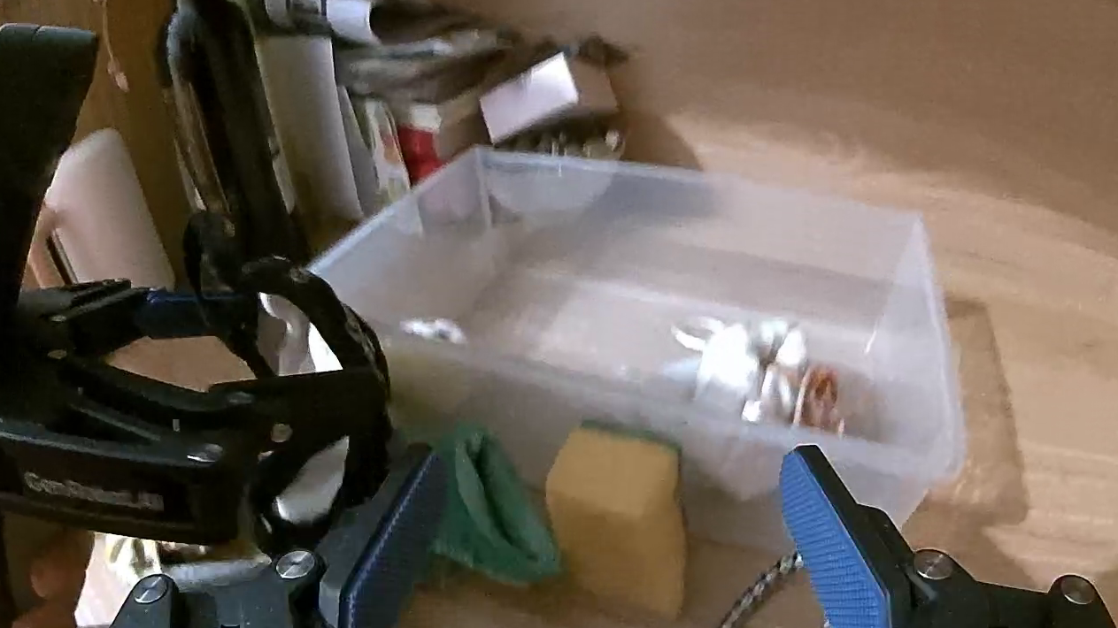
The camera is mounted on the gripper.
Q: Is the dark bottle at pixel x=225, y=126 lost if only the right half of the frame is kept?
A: Yes
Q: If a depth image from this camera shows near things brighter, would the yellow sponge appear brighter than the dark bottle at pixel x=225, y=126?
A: Yes
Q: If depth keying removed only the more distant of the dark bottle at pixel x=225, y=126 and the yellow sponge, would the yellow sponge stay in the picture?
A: Yes
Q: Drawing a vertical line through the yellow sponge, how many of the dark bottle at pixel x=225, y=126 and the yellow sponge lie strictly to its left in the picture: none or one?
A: One
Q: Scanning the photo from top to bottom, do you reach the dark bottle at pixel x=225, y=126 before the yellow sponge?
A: Yes
